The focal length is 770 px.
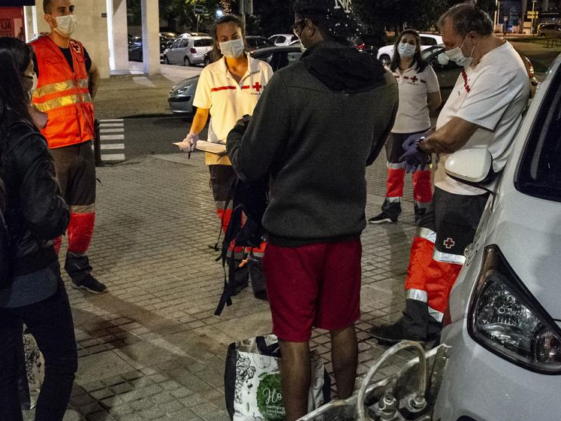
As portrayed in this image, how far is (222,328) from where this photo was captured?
5.04m

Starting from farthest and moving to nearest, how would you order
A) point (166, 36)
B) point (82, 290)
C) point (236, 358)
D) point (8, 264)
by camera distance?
point (166, 36), point (82, 290), point (236, 358), point (8, 264)

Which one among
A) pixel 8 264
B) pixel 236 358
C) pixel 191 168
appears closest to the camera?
pixel 8 264

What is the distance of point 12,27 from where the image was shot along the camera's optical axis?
76.5 feet

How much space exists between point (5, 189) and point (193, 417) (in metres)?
1.64

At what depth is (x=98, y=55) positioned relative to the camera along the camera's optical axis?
85.3 ft

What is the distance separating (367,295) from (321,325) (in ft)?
8.04

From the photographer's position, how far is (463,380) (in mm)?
2728

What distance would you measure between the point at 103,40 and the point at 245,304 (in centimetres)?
2269

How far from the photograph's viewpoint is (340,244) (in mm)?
3214

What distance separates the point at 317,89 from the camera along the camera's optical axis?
9.74 feet

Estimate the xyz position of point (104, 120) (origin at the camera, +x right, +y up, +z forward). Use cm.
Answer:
(-393, 201, 1712)

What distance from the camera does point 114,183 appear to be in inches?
393

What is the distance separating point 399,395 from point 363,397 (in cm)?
33

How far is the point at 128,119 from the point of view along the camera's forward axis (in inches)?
687

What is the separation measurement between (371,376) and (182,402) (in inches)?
68.8

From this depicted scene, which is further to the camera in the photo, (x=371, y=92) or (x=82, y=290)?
(x=82, y=290)

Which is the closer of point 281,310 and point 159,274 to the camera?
point 281,310

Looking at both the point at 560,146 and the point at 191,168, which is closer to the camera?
the point at 560,146

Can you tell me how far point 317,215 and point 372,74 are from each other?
60 centimetres

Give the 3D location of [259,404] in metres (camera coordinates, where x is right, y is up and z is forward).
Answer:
(-0.10, -0.88, 3.55)

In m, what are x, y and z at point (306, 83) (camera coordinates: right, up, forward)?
(0.10, 0.49, 2.97)

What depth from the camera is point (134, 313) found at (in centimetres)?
532
